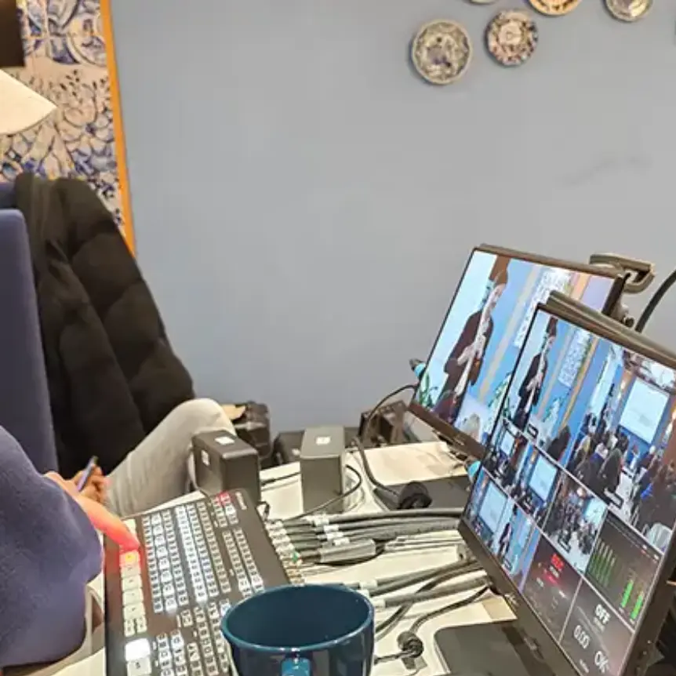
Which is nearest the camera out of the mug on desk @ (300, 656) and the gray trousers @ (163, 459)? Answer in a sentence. Between the mug on desk @ (300, 656) and the gray trousers @ (163, 459), the one closer to the camera is the mug on desk.
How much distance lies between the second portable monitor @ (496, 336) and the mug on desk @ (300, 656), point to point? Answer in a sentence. A string stretched from the second portable monitor @ (496, 336) to the mug on desk @ (300, 656) would measure 2.0 ft.
